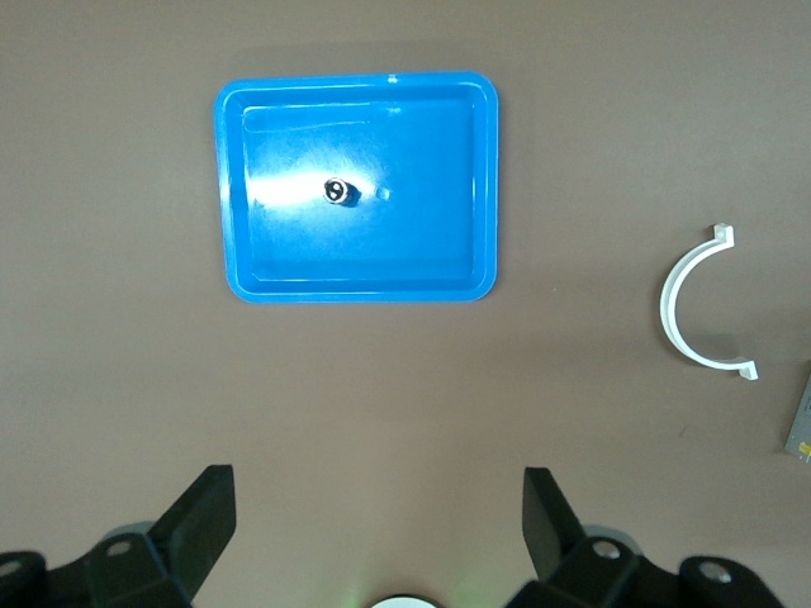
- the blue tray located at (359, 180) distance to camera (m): 0.608
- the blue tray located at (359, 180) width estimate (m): 0.332
